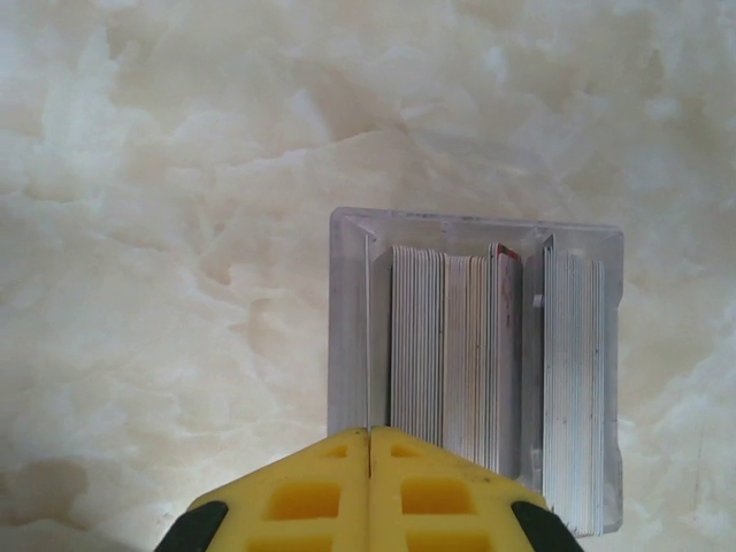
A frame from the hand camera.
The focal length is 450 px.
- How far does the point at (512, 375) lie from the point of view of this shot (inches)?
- roughly 4.9 inches
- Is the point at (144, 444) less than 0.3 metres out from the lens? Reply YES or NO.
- YES
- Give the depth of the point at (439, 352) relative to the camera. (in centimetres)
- roughly 13.0 centimetres
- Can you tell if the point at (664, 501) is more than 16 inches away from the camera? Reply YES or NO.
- NO
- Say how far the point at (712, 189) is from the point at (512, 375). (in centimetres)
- roughly 16.0 centimetres
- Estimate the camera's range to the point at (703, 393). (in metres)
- roughly 0.204 metres
